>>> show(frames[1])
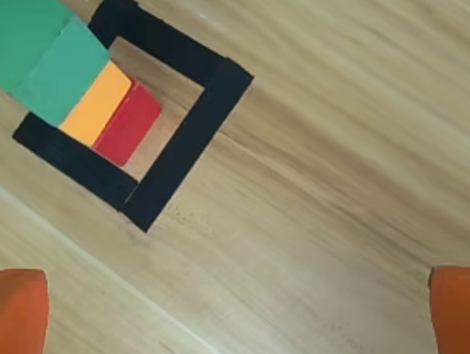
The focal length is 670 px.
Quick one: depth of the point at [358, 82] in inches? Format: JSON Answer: {"result_in": 14.0}
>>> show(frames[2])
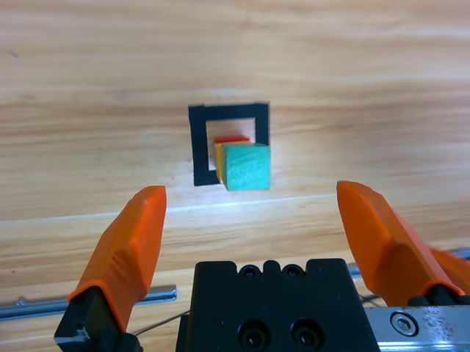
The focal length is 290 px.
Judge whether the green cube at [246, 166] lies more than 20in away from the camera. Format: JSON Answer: {"result": false}
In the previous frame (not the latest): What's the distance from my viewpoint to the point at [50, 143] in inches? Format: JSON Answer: {"result_in": 15.0}
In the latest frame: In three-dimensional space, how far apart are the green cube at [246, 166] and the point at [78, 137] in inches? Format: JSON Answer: {"result_in": 8.7}
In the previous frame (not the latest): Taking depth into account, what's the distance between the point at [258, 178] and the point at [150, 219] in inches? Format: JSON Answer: {"result_in": 2.5}
